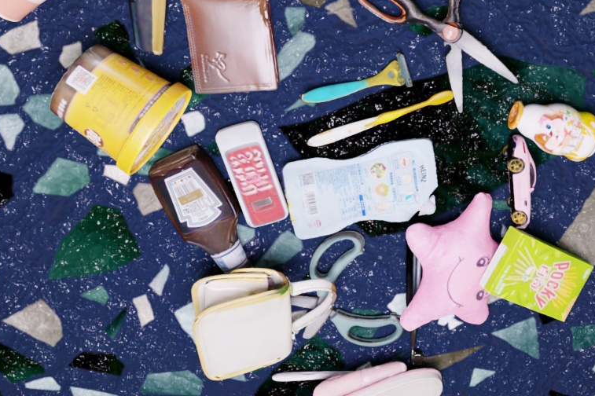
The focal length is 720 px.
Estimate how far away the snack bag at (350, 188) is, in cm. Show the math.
Endpoints: (287, 203), (437, 175)
Actual span ≈ 19.2 cm
Span in the image = √((437 - 287)² + (203 - 175)²) = 153 px
Depth = focal length · actual span / span in the image = 720 · 19.2 / 153 = 90.4 cm
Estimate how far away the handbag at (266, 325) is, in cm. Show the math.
Endpoints: (191, 298), (336, 298)
Actual span ≈ 18.3 cm
Span in the image = 336 - 191 = 145 px
Depth = focal length · actual span / span in the image = 720 · 18.3 / 145 = 90.9 cm
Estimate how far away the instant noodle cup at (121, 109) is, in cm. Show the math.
Endpoints: (72, 63), (166, 138)
Actual span ≈ 13.6 cm
Span in the image = √((166 - 72)² + (138 - 63)²) = 120 px
Depth = focal length · actual span / span in the image = 720 · 13.6 / 120 = 81.6 cm
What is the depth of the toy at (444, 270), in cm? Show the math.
Endpoints: (480, 192), (472, 324)
Actual span ≈ 16.9 cm
Span in the image = √((480 - 472)² + (324 - 192)²) = 132 px
Depth = focal length · actual span / span in the image = 720 · 16.9 / 132 = 92.2 cm
